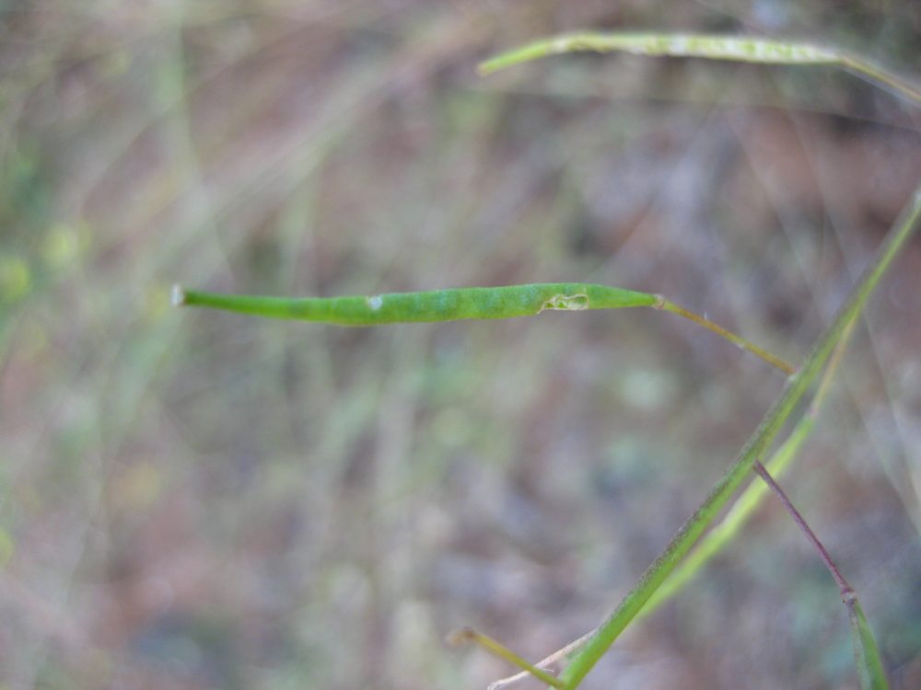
From where this photo was taken, how far away is the thin stem at x=728, y=336?
[a] 2.4 inches
[b] 7.3 inches
[c] 4.2 inches
=> c
What's the depth of the elongated seed pod at x=427, y=304 in this frame?
[a] 7.9 inches
[b] 35.2 inches
[c] 16.7 inches
[d] 3.7 inches
=> d
What's the camera's distance to pixel x=414, y=305?
[a] 1.8 inches
[b] 3.7 inches
[c] 7.8 inches
[d] 0.9 inches
=> b
How far is the elongated seed pod at x=427, y=304 to the thin stem at x=728, y=336?
[a] 1.8 inches
[b] 1.1 inches
=> b
